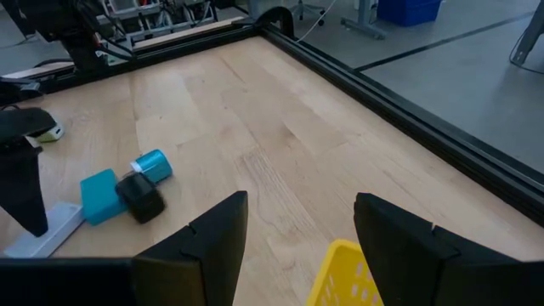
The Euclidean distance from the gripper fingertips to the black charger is 0.210m.
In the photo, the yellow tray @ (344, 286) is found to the right of the gripper.
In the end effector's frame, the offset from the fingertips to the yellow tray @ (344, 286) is 0.037m to the right, 0.088m down and 0.044m forward.
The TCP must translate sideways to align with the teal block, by 0.181m to the left.
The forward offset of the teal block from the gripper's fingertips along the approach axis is 0.143m.
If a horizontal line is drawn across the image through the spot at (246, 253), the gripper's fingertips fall above it.
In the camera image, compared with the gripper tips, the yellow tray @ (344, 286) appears lower.
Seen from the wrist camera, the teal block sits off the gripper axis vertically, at 0.087m down.
